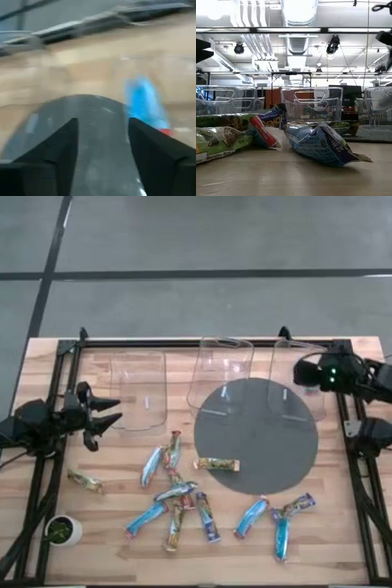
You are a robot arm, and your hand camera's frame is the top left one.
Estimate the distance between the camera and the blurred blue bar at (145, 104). In camera coordinates, the blurred blue bar at (145, 104) has a depth of 25.8 centimeters.
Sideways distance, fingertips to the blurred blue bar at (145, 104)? The lateral move that lines the hand up with the blurred blue bar at (145, 104) is 6.9 centimeters right.
